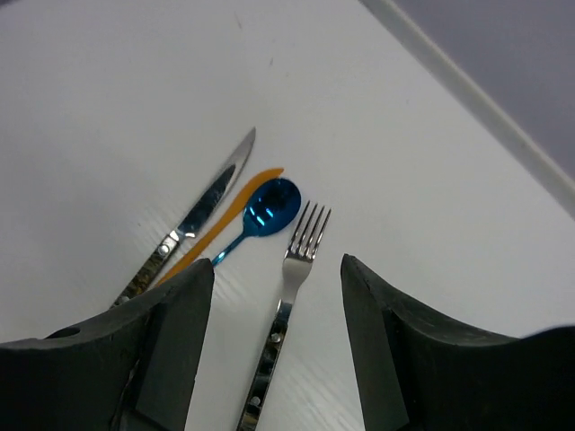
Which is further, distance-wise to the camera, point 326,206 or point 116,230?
point 326,206

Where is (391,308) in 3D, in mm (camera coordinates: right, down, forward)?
(25, 22, 88)

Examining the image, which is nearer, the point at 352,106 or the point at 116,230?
the point at 116,230

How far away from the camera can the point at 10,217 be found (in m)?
0.27

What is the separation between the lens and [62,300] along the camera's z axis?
0.856 feet

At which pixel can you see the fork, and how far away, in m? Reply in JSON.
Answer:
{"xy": [305, 235], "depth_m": 0.307}

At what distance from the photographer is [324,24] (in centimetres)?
37.9

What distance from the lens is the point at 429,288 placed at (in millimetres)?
316

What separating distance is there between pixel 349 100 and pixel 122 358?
336 millimetres

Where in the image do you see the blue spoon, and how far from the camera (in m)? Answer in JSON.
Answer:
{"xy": [269, 205], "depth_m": 0.291}

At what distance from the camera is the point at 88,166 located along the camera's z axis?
11.47 inches

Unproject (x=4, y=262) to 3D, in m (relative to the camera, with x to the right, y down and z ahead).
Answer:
(-0.211, 0.033, 0.261)

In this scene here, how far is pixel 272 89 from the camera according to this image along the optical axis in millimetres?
344

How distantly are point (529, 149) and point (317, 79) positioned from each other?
24.9cm

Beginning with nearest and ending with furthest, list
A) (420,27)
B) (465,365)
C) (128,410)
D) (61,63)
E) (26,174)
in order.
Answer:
(465,365) → (128,410) → (26,174) → (61,63) → (420,27)

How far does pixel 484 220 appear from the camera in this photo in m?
0.35

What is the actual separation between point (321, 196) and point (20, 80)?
278mm

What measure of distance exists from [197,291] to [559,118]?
404 mm

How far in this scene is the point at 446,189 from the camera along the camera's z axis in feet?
1.14
